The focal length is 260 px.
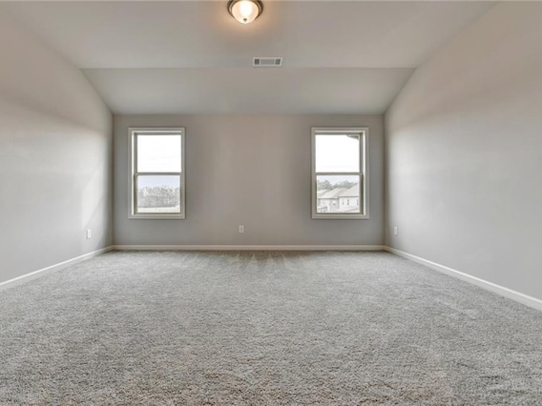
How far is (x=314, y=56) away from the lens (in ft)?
10.7

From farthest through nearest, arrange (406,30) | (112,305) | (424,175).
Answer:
1. (424,175)
2. (406,30)
3. (112,305)

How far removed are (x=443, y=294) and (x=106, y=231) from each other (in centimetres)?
439

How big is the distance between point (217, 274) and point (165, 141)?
2586 mm

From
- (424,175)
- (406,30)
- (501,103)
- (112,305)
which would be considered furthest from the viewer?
(424,175)

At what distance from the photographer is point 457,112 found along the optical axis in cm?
282

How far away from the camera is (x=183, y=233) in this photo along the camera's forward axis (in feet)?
14.0

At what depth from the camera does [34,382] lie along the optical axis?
109 centimetres

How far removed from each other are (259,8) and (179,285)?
2.73m

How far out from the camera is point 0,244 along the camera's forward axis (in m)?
2.27

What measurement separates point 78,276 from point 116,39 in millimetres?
2610

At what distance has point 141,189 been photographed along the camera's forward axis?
4323 mm

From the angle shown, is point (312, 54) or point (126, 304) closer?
point (126, 304)

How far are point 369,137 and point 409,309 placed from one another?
3.11m

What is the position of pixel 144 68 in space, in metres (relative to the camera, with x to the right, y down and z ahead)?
(-1.66, -1.76, 3.39)

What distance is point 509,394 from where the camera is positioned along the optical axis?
1102mm

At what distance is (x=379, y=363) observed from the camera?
4.22 feet

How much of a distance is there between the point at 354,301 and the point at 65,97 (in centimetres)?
388

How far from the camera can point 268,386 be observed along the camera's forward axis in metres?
1.11

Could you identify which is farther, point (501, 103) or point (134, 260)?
point (134, 260)

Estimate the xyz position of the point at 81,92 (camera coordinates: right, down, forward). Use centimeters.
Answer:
(-251, -145, 339)

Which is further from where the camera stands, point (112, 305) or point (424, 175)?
point (424, 175)

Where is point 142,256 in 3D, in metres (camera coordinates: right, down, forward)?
(-1.85, 0.78, 3.71)
